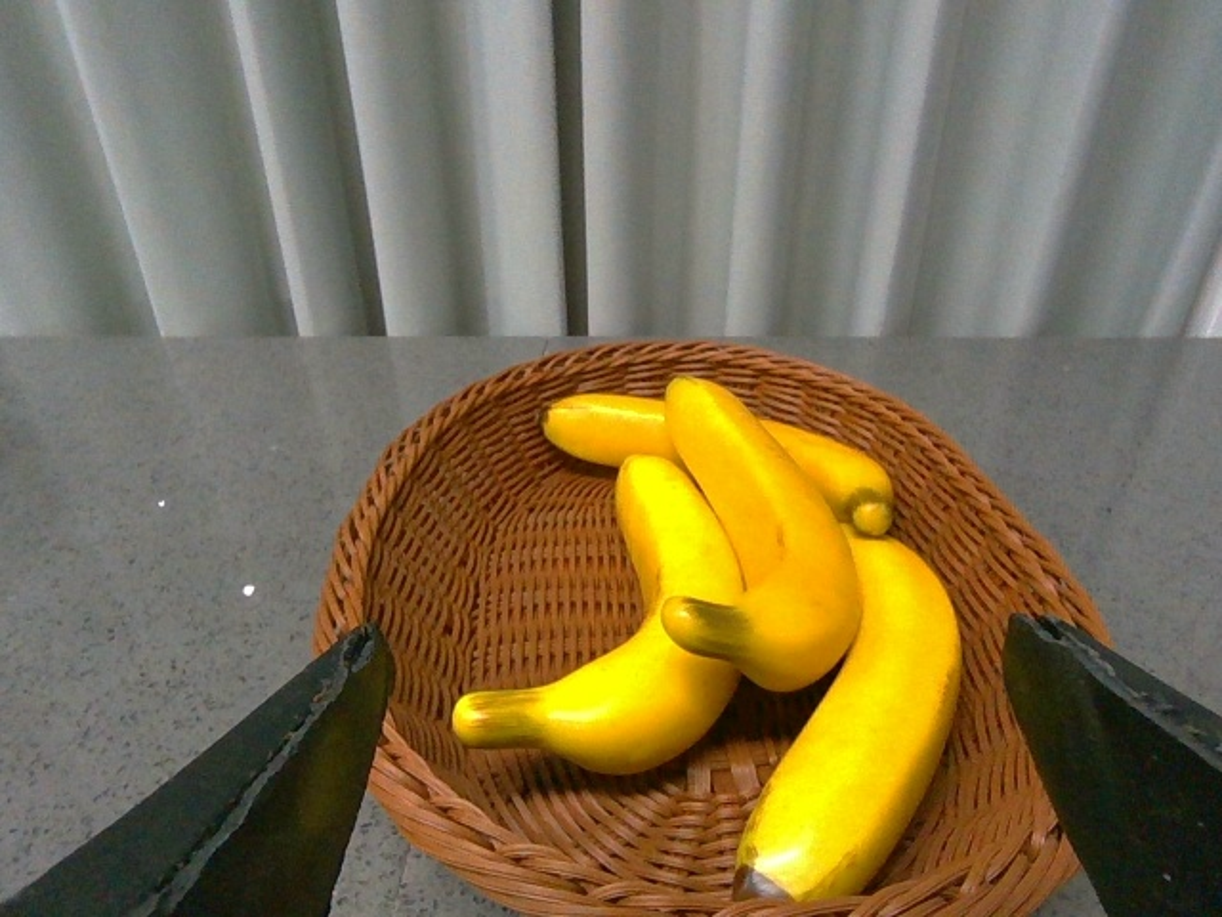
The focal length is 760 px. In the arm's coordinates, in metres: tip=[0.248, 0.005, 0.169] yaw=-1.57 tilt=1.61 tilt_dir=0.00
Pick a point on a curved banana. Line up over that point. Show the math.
Curved banana: pixel (837, 803)
Where the gripper would land: below the picture
Offset right in the picture ≈ 0.052 m
Offset up in the picture ≈ 0.064 m
Picture right, in the arm's axes = (cos(yaw), sin(yaw)) = (cos(-1.57), sin(-1.57)) = (0.001, -1.000)
Picture up, in the arm's axes = (-sin(yaw), cos(yaw)) = (1.000, 0.001)
Move = offset right * picture right + offset up * picture up = 0.052 * (0.001, -1.000) + 0.064 * (1.000, 0.001) = (0.064, -0.052) m
New position = tip + move = (0.248, 0.005) + (0.064, -0.052) = (0.312, -0.047) m
Distance to move = sqrt(0.064^2 + (-0.052)^2) = 0.082 m
Lined up already (within 0.02 m)? 0.082 >= 0.02, so no
